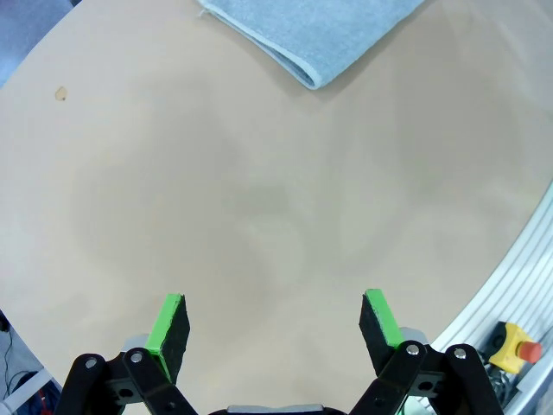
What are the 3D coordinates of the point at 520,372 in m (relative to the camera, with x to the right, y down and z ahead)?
(0.538, 0.351, 0.470)

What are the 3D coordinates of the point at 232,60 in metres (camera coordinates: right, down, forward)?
(-0.044, -0.153, 0.291)

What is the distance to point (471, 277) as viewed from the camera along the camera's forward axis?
0.310 metres

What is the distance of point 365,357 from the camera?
303mm

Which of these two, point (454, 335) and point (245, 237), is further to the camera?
point (454, 335)

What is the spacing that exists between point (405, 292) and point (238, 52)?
0.304m

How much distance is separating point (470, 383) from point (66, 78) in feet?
1.374

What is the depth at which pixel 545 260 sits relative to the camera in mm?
468

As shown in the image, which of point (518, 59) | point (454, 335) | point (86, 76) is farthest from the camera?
point (454, 335)

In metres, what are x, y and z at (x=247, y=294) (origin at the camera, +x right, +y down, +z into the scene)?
(-0.027, 0.079, 0.295)

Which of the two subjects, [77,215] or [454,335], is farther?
[454,335]

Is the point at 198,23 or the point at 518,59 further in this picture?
the point at 518,59

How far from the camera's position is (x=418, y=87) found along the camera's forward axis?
30.4cm

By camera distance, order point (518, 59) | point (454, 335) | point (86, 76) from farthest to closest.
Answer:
point (454, 335)
point (518, 59)
point (86, 76)

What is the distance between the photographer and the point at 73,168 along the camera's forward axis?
0.282 metres

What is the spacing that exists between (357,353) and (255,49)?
334 mm

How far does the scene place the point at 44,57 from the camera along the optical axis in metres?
0.276

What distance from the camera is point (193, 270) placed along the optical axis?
0.955 ft

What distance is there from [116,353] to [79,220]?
0.482 feet

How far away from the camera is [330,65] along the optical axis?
29.7 centimetres

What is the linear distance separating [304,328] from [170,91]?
0.897 feet

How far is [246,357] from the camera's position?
0.295 metres

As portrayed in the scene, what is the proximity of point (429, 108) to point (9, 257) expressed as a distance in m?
0.519
